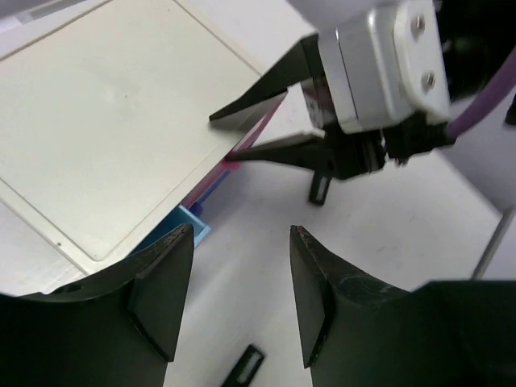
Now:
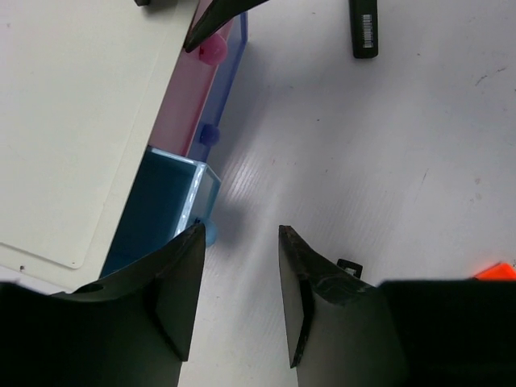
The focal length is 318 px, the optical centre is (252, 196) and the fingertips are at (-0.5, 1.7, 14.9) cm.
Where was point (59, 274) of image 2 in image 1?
[83, 259]
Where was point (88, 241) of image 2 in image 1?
[112, 245]
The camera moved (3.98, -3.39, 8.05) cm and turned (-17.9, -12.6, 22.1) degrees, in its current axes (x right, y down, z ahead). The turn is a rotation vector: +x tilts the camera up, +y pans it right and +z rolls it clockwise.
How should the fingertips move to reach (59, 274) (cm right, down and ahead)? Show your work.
Same point in image 1: (83, 259)
Lens distortion: small
Corrected for the turn = (83, 259) rotated by (17.9, 12.6, -22.1) degrees = (181, 200)
Parallax in x = 181 - 59 = 122 px
Pixels from centre = 181 - 252 = -71 px
Depth = (focal length · move right - pixels from centre · move ahead) / parallax = (318 · 3.98 - (-71) · 8.05) / 122 = (1265.64 - (-571.55)) / 122 = 1837.19 / 122 = 15.1 cm
Right of the camera ≈ -9.3 cm
Down from the camera ≈ 3.8 cm
From the fingertips = (right, down, depth) - fingertips = (-9.3, 3.8, 15.1) - (-0.5, 1.7, 14.9) = (-8.8, 2.1, 0.2) cm
Between the fingers? no
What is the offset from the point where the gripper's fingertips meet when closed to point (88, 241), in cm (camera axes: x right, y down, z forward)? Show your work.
Same point in image 1: (112, 245)
Lens distortion: small
Corrected for the turn = (112, 245) rotated by (17.9, 12.6, -22.1) degrees = (198, 180)
Parallax in x = 198 - 88 = 110 px
Pixels from centre = 198 - 252 = -54 px
Depth = (focal length · move right - pixels from centre · move ahead) / parallax = (318 · 3.98 - (-54) · 8.05) / 110 = (1265.64 - (-434.7)) / 110 = 1700.34 / 110 = 15.5 cm
Right of the camera = (x - centre x) · depth / focal length = (88 - 252) · 15.5 / 318 = -8.0 cm
Down from the camera = (y - centre y) · depth / focal length = (241 - 196) · 15.5 / 318 = 2.2 cm
From the fingertips = (right, down, depth) - fingertips = (-8.0, 2.2, 15.5) - (-0.5, 1.7, 14.9) = (-7.5, 0.5, 0.6) cm
Between the fingers? no
